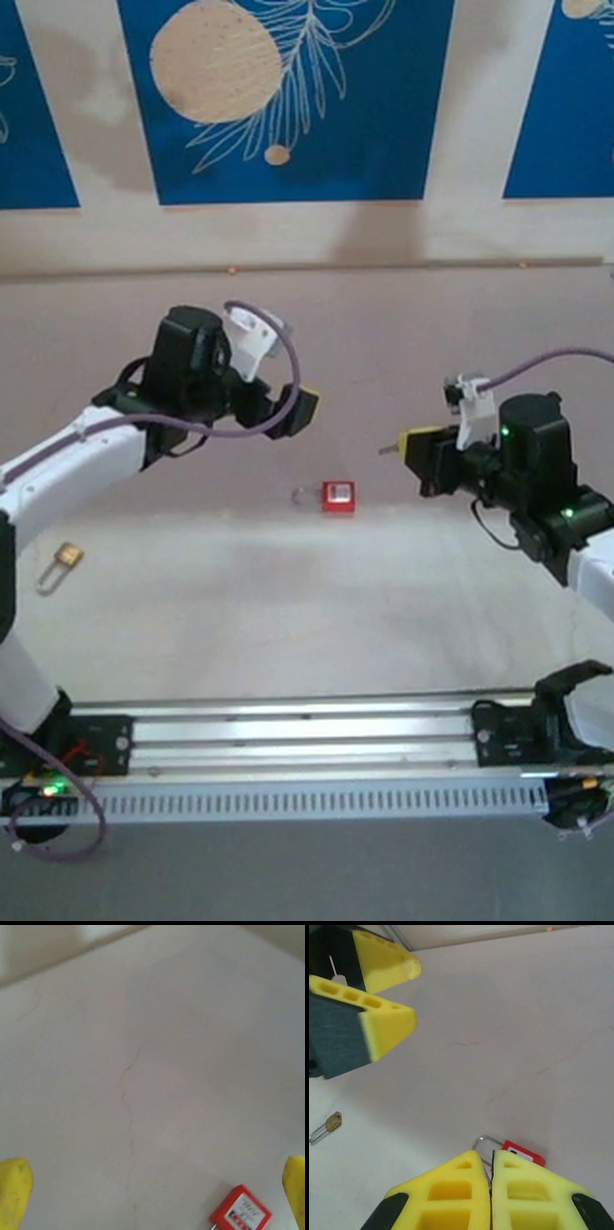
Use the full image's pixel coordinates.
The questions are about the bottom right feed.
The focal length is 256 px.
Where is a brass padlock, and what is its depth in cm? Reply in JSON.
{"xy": [326, 1128], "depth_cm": 46.8}
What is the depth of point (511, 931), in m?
0.573
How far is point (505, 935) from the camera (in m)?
0.587
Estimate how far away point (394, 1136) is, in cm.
38.9
